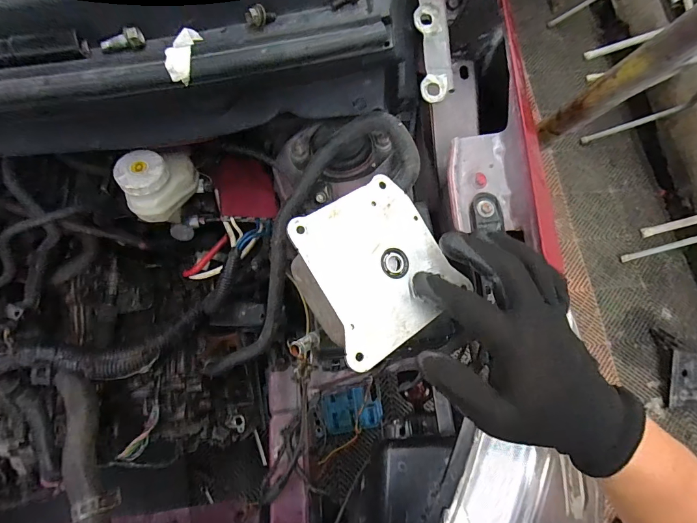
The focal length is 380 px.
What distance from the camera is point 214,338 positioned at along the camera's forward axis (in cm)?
63.8

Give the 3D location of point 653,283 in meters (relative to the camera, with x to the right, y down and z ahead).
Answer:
(1.165, 0.086, 1.484)

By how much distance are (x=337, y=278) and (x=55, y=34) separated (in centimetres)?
30.4

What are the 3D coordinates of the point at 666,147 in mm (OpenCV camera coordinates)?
(1422, -512, 1741)

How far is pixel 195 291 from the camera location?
59.4 cm

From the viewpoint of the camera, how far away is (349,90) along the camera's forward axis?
448mm

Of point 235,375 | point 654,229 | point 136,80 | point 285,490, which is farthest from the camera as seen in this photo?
point 654,229

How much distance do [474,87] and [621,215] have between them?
147.5cm

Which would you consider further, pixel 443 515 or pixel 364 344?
pixel 443 515

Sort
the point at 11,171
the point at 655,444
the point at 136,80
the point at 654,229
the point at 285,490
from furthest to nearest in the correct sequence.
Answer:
the point at 654,229, the point at 285,490, the point at 11,171, the point at 136,80, the point at 655,444

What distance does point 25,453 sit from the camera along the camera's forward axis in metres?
0.618

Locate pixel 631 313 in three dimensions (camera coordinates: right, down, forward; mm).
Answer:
(1054, 195, 1446)

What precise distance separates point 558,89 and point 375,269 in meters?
1.993

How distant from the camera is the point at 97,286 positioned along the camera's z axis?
2.145 ft

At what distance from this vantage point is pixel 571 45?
185.4cm

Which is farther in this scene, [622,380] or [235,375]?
[622,380]

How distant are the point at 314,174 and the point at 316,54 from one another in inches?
5.18

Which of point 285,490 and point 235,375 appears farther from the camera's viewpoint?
point 235,375

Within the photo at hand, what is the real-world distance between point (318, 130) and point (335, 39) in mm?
163

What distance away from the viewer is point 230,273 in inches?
18.35

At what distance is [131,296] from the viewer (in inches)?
25.72

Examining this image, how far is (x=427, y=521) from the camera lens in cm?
32.5

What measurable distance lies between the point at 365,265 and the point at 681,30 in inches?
18.14
